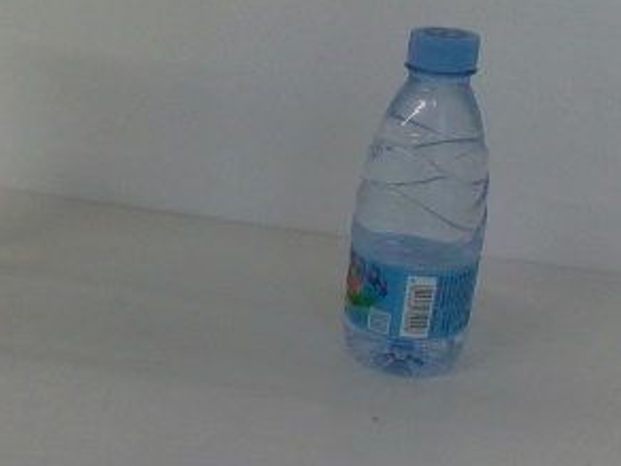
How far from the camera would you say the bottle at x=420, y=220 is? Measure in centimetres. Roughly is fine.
~45 centimetres

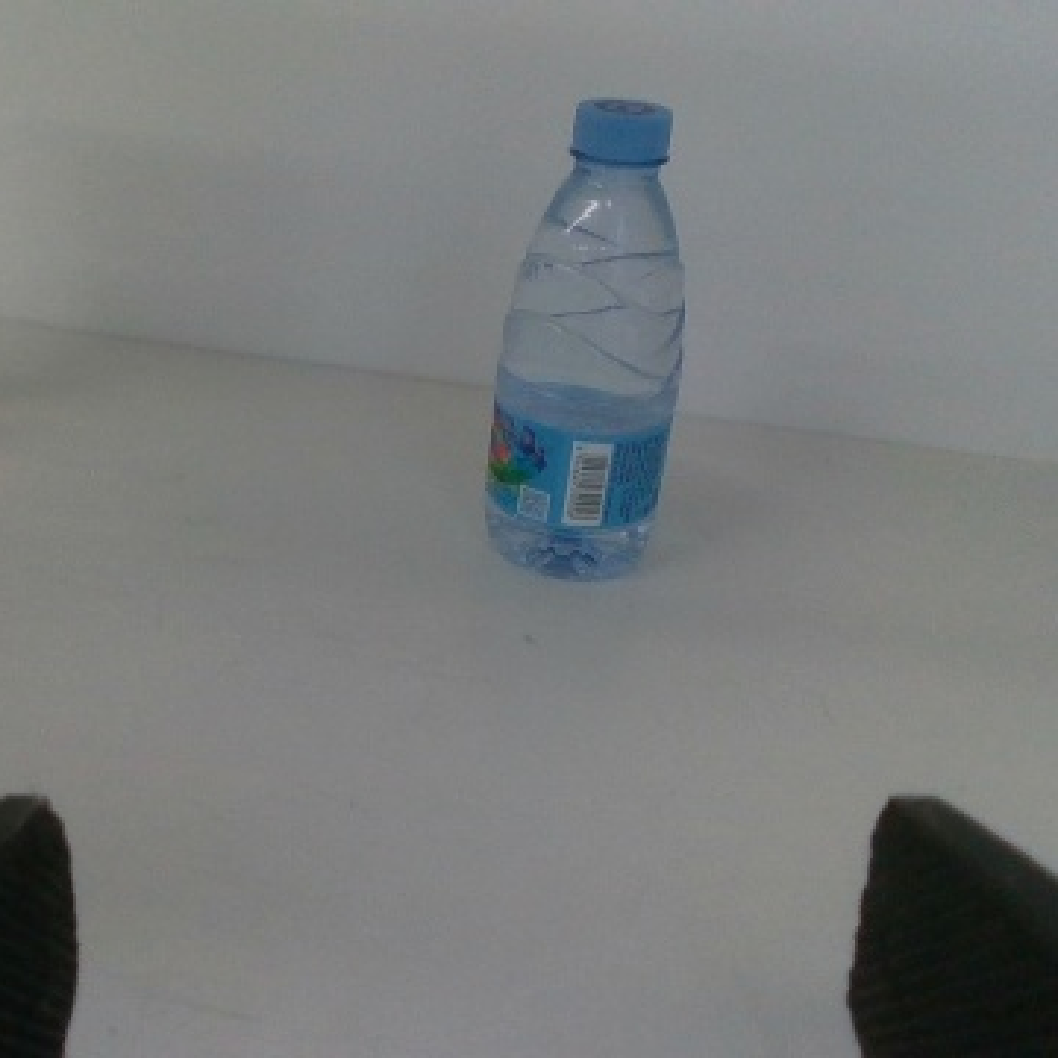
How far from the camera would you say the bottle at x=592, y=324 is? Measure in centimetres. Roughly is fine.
~45 centimetres

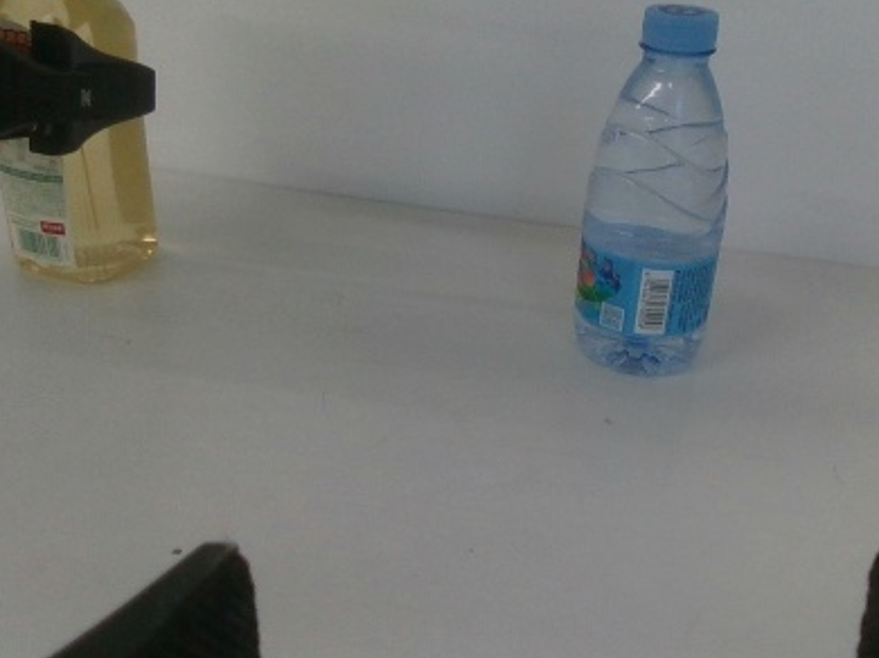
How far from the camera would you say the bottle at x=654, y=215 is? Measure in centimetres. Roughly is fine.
~46 centimetres

